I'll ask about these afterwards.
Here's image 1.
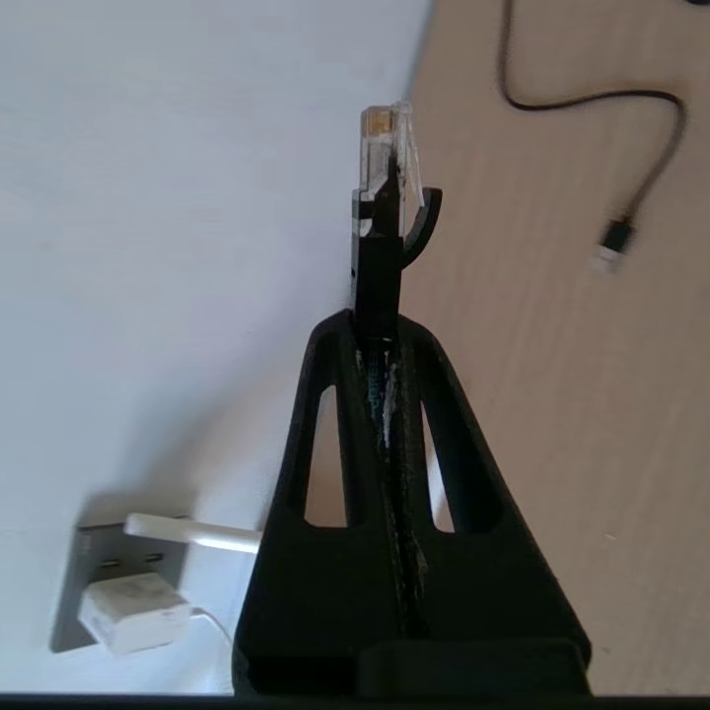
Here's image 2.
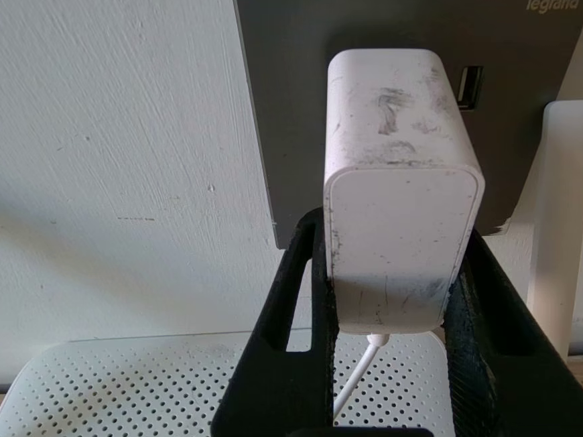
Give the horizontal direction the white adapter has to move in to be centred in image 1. right
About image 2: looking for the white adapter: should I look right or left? right
